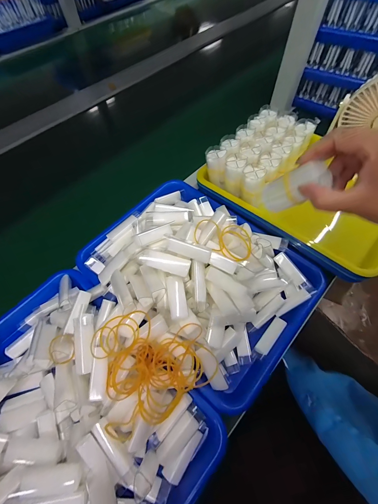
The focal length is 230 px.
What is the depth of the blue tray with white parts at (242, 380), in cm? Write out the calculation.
Endpoints: (100, 232), (259, 394)
Physical size ≈ 32.9 cm
Apparent size = √((259 - 100)² + (394 - 232)²) = 227 px
Distance from the camera = focal length × physical size / apparent size = 230 × 32.9 / 227 = 33.3 cm
